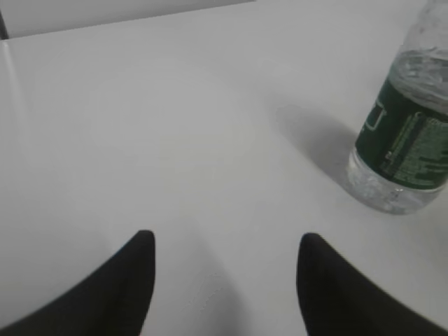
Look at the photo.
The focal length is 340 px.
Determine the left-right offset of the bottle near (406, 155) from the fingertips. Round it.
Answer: 0.10 metres to the right.
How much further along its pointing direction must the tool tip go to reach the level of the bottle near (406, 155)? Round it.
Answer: About 0.08 metres.
